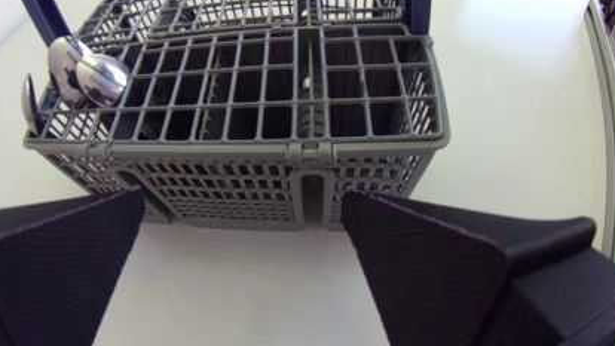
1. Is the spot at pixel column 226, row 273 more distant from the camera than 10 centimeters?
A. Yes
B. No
A
